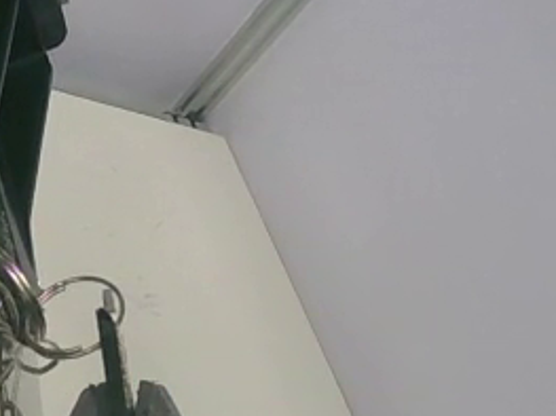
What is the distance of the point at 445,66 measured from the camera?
87.3 cm

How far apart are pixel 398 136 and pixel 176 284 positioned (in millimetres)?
279

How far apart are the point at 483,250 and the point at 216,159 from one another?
1.167 feet

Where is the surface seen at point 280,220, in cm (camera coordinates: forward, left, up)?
(99.1, 0.0, -1.6)

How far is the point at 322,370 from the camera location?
0.891 meters

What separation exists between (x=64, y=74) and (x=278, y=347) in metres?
0.414

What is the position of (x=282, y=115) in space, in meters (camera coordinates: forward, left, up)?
(1.014, -0.002, 0.108)

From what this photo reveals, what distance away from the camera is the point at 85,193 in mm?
807

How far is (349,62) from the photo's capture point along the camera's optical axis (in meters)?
0.956

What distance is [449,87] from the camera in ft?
2.847

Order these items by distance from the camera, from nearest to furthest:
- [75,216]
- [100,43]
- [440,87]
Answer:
[75,216], [440,87], [100,43]

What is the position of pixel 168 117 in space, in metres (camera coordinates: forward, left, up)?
(1.102, 0.146, 0.119)

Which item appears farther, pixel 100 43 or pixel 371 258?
pixel 100 43

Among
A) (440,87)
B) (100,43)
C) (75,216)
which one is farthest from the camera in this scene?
(100,43)

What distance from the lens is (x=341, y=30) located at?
970mm

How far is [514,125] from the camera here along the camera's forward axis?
2.676ft

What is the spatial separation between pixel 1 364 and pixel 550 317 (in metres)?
0.678

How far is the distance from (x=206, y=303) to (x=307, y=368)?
0.446 ft

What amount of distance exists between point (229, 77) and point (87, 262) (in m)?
0.408

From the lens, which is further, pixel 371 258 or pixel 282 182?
pixel 282 182

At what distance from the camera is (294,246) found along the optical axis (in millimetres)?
970

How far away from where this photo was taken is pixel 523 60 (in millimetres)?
820
